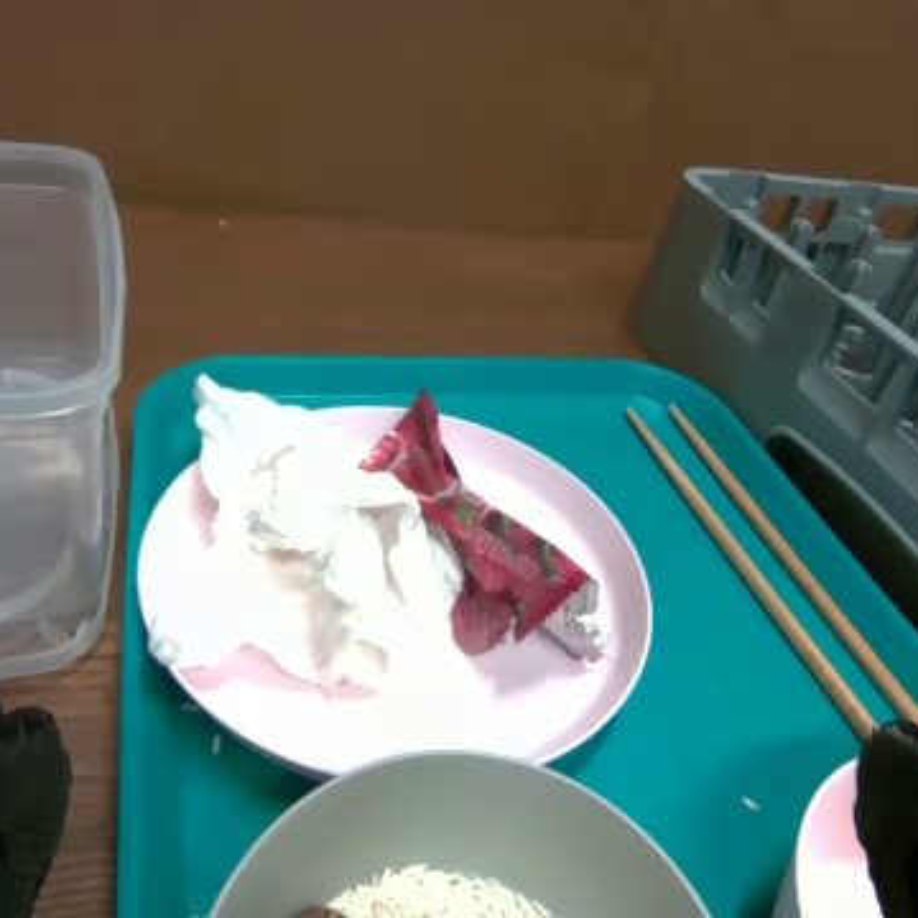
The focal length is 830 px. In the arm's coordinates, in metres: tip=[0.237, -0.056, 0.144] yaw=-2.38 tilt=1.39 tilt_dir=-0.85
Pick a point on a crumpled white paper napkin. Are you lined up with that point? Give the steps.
Crumpled white paper napkin: pixel (297, 521)
Spot straight below the gripper: below the picture
Gap right in the picture ~ -0.037 m
Gap up in the picture ~ 0.167 m
Picture right, in the arm's axes = (cos(yaw), sin(yaw)) = (cos(-2.38), sin(-2.38)) = (-0.724, -0.690)
Picture up, in the arm's axes = (-sin(yaw), cos(yaw)) = (0.690, -0.724)
Move = gap right * picture right + gap up * picture up = -0.037 * (-0.724, -0.690) + 0.167 * (0.690, -0.724) = (0.142, -0.095) m
New position = tip + move = (0.237, -0.056) + (0.142, -0.095) = (0.379, -0.151) m
Distance to move = sqrt(0.142**2 + (-0.095)**2) = 0.171 m
Lined up (within 0.02 m)? 0.171 >= 0.02, so no
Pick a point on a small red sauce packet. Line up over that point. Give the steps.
Small red sauce packet: pixel (478, 531)
Spot straight below the gripper: below the picture
Gap right in the picture ~ 0.027 m
Gap up in the picture ~ 0.165 m
Picture right, in the arm's axes = (cos(yaw), sin(yaw)) = (cos(-2.38), sin(-2.38)) = (-0.724, -0.690)
Picture up, in the arm's axes = (-sin(yaw), cos(yaw)) = (0.690, -0.724)
Move = gap right * picture right + gap up * picture up = 0.027 * (-0.724, -0.690) + 0.165 * (0.690, -0.724) = (0.094, -0.138) m
New position = tip + move = (0.237, -0.056) + (0.094, -0.138) = (0.331, -0.194) m
Distance to move = sqrt(0.094**2 + (-0.138)**2) = 0.167 m
Lined up to begin with (within 0.02 m)? 0.167 >= 0.02, so no
